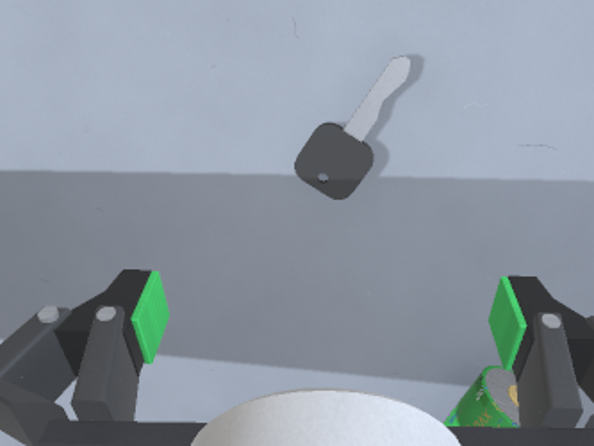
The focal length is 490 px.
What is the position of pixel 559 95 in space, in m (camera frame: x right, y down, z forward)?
(0.085, -0.041, 0.151)

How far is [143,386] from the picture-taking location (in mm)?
234

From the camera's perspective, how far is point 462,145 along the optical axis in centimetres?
16.3

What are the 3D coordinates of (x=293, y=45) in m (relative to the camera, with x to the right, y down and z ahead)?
(-0.001, -0.058, 0.157)

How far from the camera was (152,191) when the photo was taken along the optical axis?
189mm

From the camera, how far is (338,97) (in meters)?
0.162

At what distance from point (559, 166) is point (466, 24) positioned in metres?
0.059

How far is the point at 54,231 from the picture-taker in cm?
20.3

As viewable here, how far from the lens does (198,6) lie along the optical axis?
0.156m

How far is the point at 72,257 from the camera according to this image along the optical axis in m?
0.208

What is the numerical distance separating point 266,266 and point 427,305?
0.065 metres

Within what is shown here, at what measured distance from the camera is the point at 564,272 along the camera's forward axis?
178 mm

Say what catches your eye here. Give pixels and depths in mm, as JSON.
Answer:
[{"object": "key", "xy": [346, 143], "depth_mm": 165}]
